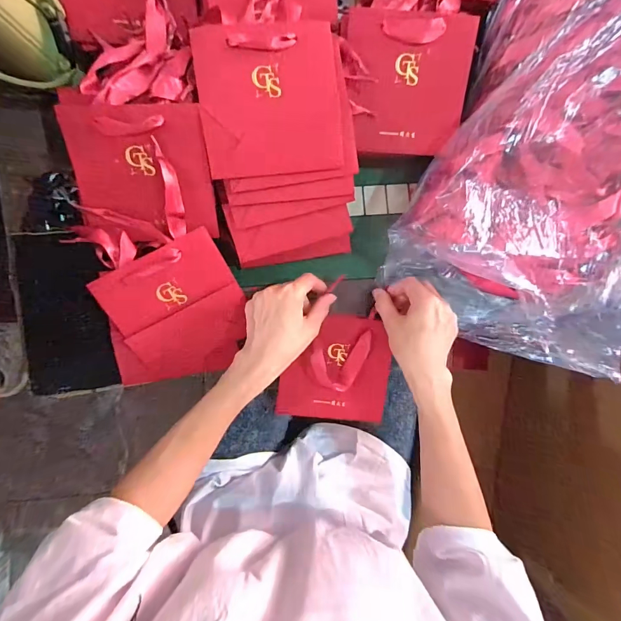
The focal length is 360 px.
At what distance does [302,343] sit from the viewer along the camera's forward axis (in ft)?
1.284

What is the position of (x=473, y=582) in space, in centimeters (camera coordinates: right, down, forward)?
(15.2, 25.0, 33.9)

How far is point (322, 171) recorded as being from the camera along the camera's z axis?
38.4cm

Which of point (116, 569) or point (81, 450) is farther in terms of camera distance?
point (81, 450)

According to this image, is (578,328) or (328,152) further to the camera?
(578,328)

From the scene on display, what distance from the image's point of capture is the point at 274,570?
328 millimetres

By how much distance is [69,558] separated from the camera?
1.022 feet

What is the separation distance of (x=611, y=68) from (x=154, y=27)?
0.470 m

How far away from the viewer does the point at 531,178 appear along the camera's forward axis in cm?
39.3

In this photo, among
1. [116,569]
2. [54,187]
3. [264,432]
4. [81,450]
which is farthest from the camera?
[81,450]

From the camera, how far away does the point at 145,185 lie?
15.26 inches

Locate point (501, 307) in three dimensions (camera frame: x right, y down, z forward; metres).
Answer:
(0.249, -0.005, 0.461)

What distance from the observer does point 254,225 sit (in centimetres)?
41.0

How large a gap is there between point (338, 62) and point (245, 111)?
11.2cm

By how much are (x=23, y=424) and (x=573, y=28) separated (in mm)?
1267

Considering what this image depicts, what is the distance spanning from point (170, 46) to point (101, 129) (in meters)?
0.124

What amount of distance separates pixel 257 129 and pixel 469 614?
49.3 cm

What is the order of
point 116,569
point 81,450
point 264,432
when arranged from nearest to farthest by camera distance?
1. point 116,569
2. point 264,432
3. point 81,450

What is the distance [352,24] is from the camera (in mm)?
367

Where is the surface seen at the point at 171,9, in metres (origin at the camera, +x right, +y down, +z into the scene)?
(-0.152, -0.331, 0.382)

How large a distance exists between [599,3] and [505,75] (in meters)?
0.095

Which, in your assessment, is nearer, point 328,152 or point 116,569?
point 116,569

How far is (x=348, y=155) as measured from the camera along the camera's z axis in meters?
0.376
